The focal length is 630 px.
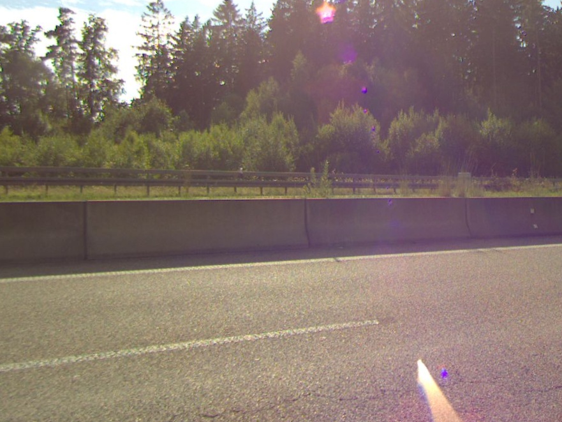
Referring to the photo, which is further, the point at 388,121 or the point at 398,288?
the point at 388,121

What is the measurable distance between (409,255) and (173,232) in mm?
3691

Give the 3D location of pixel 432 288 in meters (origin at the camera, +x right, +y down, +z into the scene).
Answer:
(1.82, 0.91, 7.43)

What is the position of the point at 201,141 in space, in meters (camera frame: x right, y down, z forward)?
(-5.87, -5.11, 48.91)

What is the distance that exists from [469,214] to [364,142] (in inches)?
1561

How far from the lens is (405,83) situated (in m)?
72.4

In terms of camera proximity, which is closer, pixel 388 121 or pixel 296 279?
pixel 296 279

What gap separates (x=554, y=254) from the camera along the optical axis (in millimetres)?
9764

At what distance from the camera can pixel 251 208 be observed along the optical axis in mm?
10769

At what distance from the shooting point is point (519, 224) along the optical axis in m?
12.7

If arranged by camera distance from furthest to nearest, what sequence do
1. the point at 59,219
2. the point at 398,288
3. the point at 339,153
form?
the point at 339,153, the point at 59,219, the point at 398,288

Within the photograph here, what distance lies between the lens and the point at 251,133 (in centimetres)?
4857

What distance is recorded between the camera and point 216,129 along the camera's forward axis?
54.8 meters

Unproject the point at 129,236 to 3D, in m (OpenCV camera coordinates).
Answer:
(-2.23, 0.35, 10.02)

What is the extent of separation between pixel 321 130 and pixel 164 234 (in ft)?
142

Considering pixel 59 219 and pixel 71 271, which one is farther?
pixel 59 219

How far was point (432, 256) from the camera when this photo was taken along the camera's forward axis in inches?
379

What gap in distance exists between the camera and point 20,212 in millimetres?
9547

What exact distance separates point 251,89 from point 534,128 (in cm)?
3316

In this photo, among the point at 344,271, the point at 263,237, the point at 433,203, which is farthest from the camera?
the point at 433,203

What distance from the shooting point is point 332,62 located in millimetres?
76694

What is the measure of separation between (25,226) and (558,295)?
7.25 m

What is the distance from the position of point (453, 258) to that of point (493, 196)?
403 centimetres
